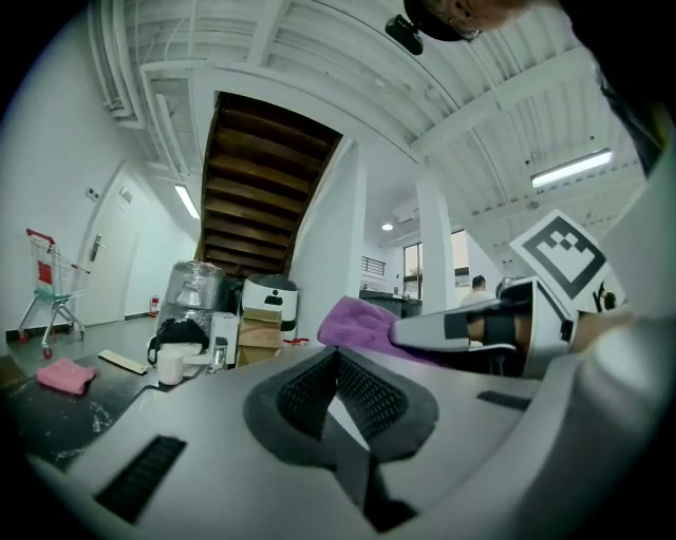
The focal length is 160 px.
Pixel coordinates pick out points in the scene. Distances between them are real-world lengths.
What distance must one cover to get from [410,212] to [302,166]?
5397 millimetres

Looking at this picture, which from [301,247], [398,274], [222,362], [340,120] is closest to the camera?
[222,362]

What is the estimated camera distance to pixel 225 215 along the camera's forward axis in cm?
177.1

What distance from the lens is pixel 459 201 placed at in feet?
6.645

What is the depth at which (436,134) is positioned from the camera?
1.119 metres

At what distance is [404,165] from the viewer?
1466 mm

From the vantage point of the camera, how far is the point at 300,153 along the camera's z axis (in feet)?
4.798

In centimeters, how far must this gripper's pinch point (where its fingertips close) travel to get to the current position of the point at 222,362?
51.2

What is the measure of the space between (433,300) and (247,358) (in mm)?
1626

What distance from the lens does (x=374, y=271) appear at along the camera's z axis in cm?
684.9

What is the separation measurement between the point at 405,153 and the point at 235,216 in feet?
6.730

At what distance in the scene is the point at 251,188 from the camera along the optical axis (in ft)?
5.256

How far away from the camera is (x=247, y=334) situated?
1033 millimetres

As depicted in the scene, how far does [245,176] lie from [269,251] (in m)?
1.114

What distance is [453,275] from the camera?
1292 mm

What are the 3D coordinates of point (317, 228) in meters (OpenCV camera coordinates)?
(-0.232, -0.462, 1.807)

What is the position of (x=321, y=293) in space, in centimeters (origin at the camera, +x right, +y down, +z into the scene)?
(-13.1, 21.3, 130.1)

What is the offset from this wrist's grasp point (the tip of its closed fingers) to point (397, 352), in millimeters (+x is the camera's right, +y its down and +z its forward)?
(47, 24, 20)

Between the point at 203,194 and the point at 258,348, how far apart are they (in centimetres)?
173.3

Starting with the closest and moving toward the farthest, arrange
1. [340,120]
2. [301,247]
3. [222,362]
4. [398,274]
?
[222,362], [340,120], [301,247], [398,274]

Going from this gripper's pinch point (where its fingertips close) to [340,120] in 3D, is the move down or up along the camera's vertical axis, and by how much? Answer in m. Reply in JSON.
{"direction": "up", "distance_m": 1.318}

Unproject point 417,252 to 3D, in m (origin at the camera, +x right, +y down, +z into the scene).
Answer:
(3.689, -0.712, 6.859)

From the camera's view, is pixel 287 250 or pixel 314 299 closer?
pixel 314 299

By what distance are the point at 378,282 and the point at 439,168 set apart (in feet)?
18.342

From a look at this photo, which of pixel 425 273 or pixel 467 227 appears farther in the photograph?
pixel 467 227

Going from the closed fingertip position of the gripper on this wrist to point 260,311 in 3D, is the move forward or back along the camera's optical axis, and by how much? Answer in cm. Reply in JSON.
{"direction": "forward", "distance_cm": 113.0}
